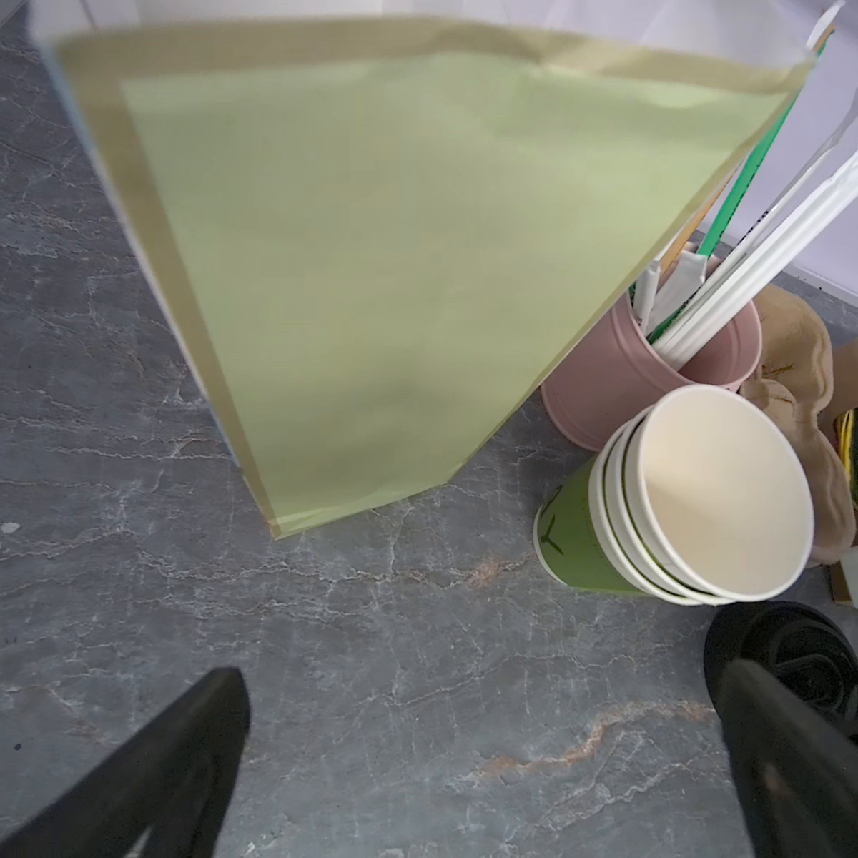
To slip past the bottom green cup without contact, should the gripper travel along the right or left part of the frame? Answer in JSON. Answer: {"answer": "left"}
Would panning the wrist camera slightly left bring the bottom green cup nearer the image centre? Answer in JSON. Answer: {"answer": "no"}
